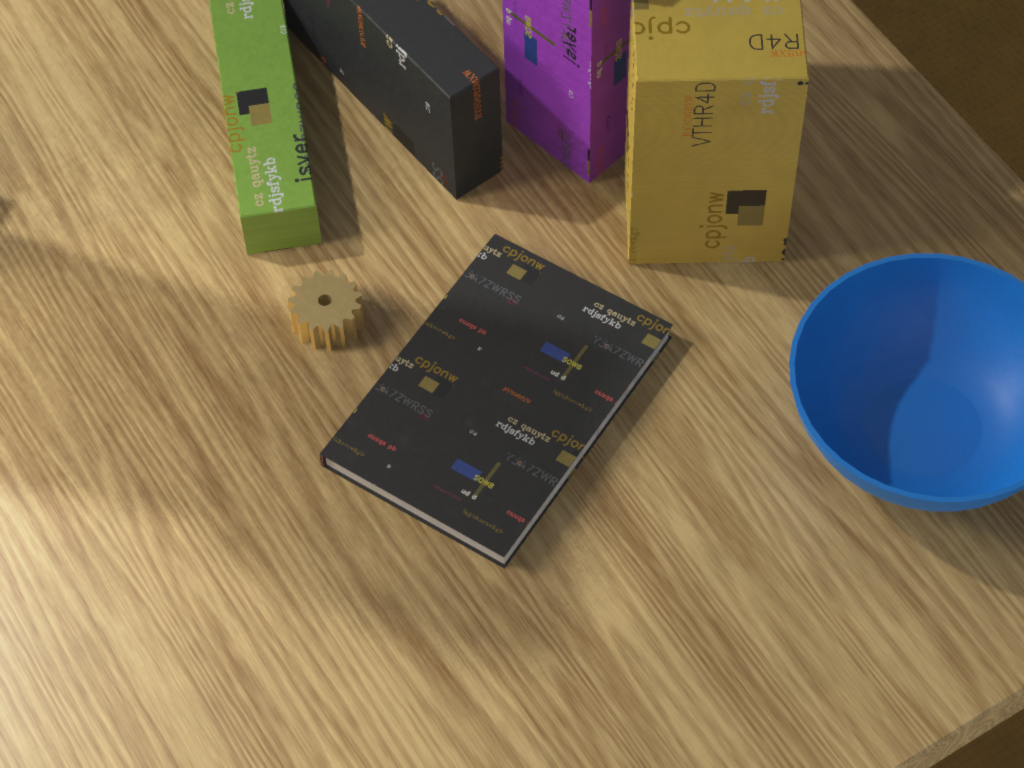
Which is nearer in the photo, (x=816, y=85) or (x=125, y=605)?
(x=125, y=605)

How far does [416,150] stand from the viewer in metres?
1.385

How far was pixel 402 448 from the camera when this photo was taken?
1.269 meters

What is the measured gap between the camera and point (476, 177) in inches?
54.07

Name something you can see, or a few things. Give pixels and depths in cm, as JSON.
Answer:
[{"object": "book", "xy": [497, 399], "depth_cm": 128.5}, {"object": "bowl", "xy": [917, 380], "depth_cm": 129.8}]

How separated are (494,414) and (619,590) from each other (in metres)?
0.123

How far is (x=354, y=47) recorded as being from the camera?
137.5 centimetres

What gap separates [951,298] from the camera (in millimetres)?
1291

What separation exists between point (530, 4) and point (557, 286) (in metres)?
0.160

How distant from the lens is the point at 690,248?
4.384 ft

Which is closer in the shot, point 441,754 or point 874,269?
point 441,754

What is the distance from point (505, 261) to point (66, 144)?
28.6cm

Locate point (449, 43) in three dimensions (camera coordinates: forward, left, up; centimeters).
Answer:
(131.8, 3.6, 19.4)

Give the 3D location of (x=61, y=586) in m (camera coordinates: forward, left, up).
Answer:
(1.242, 0.242, -0.109)

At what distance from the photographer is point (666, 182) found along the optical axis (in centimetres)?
128.3

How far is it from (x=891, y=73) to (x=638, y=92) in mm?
267

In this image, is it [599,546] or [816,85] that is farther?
[816,85]

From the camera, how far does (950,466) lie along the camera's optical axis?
126.7 centimetres
